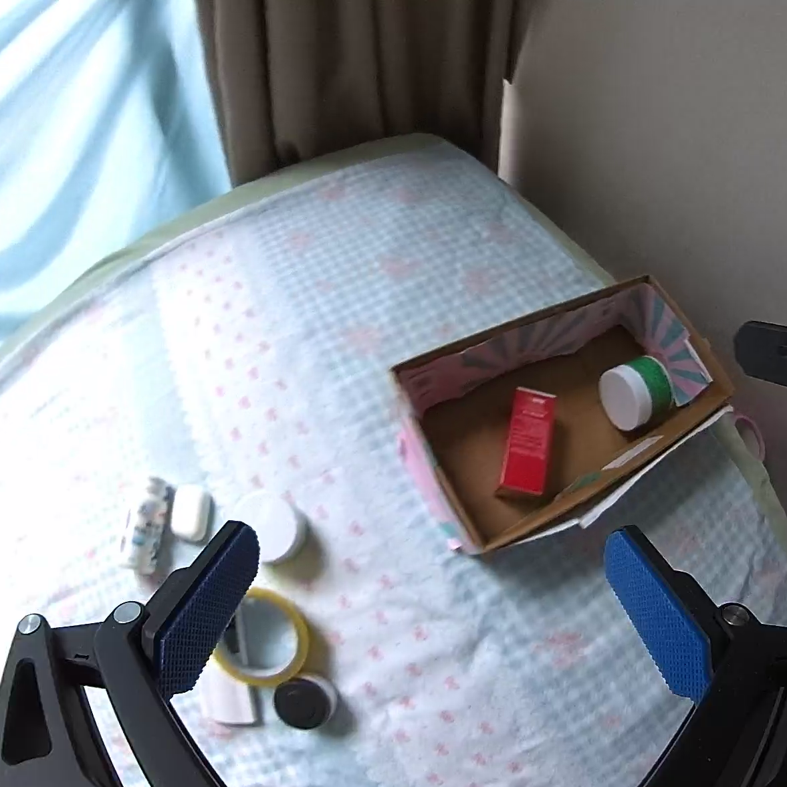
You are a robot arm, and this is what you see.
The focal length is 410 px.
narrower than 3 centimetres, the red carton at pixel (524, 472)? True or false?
False.
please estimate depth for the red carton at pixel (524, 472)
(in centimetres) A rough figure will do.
38 centimetres.
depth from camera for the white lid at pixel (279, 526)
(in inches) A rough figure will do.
14 inches.
